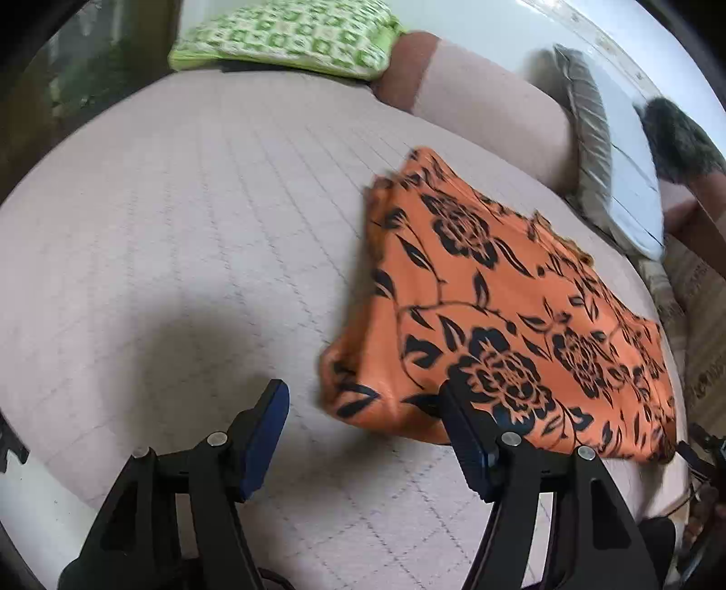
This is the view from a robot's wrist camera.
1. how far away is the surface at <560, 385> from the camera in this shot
I'd estimate 0.154 meters.
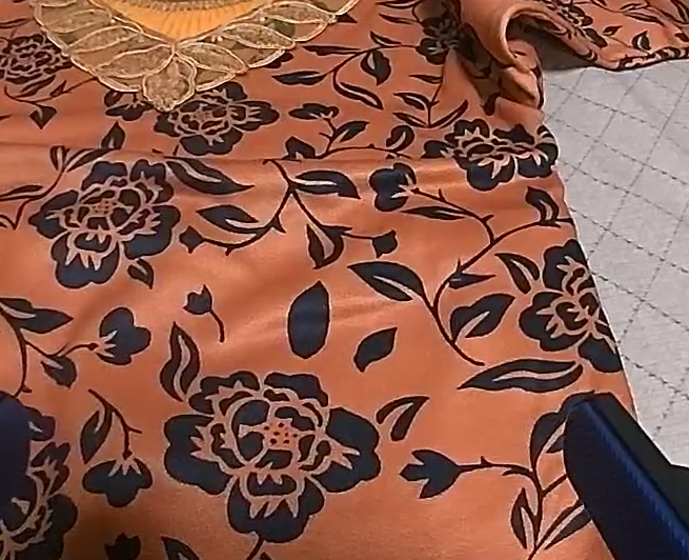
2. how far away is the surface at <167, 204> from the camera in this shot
I'd estimate 0.299 meters.
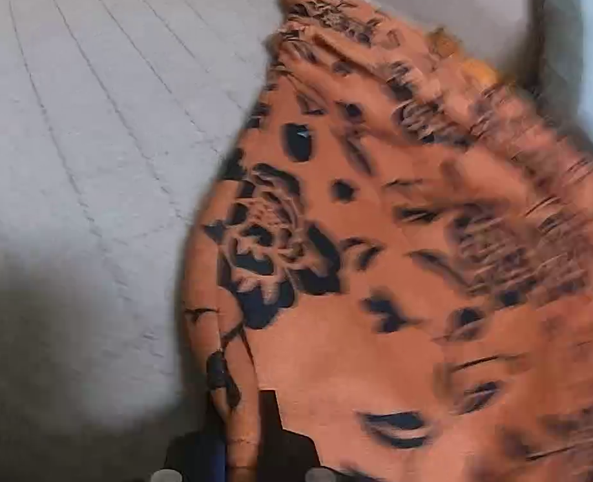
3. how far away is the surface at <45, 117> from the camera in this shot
I'd estimate 0.159 meters.
